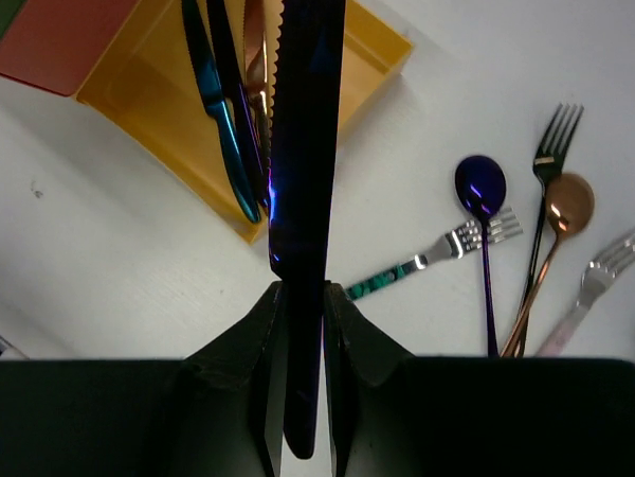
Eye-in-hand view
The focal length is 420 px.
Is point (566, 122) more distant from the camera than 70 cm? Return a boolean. False
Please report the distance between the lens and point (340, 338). 9.1 cm
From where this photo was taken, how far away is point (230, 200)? 36.4 cm
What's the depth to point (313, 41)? 11.2 cm
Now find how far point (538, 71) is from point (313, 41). 30.2 cm
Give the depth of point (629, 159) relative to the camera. 34.0 cm
